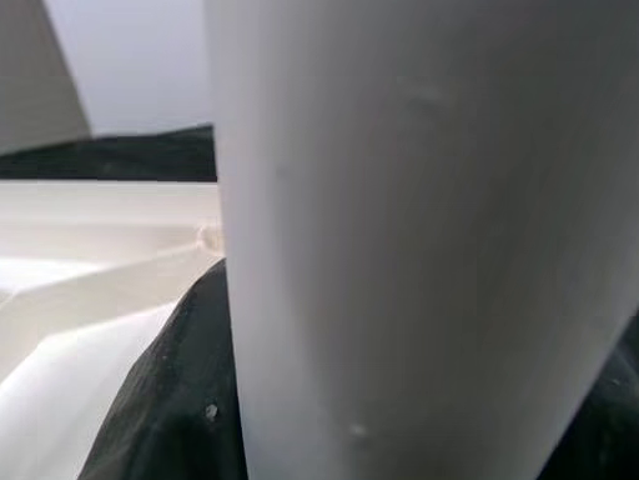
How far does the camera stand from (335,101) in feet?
0.16

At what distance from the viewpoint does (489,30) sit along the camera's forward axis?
1.68 inches

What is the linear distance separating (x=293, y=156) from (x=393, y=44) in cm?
1.5

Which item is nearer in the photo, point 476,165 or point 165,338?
point 476,165

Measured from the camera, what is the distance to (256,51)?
0.168 ft

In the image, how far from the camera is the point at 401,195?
0.05 meters

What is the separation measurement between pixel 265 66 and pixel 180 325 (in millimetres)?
37

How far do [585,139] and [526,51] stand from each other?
0.035ft

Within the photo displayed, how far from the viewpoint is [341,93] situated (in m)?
0.05

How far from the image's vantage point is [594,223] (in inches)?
2.05

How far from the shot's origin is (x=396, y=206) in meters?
0.05

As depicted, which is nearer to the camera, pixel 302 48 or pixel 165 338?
pixel 302 48

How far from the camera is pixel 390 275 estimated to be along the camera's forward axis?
0.05 metres

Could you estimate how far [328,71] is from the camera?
1.85 inches

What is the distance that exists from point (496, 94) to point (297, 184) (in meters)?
0.02

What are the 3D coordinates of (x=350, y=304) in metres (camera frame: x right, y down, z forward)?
(0.003, 0.007, 0.056)

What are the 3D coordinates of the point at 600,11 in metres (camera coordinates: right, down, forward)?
(0.024, -0.019, 0.042)

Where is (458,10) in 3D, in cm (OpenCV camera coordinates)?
(1.2, -2.0, 4.2)

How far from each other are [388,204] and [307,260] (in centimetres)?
1.2
